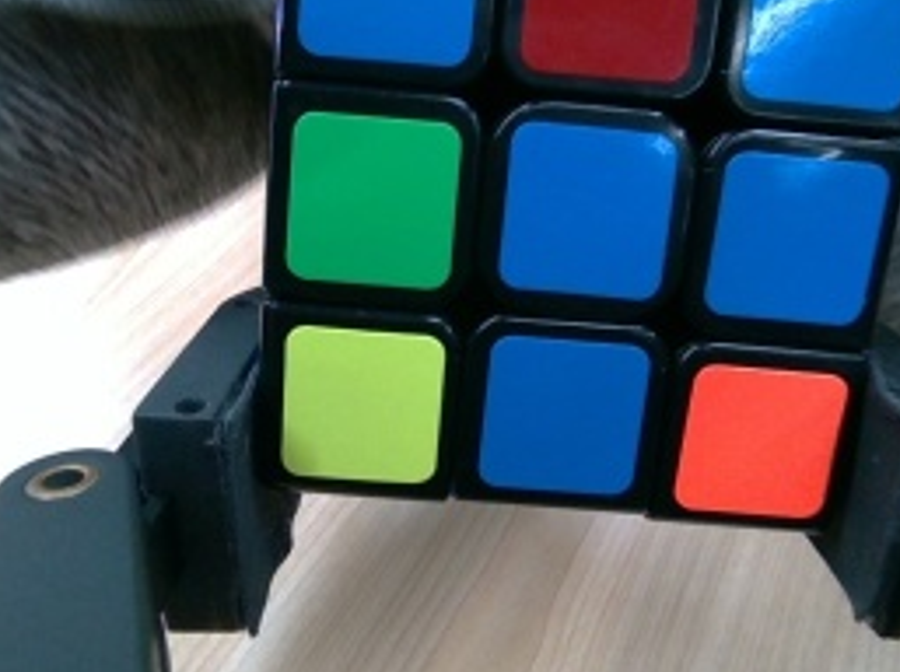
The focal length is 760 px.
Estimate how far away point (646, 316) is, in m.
0.081
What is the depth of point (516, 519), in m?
0.207
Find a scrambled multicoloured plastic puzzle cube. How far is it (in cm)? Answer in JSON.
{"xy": [593, 117], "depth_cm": 7.5}
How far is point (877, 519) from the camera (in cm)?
7.7
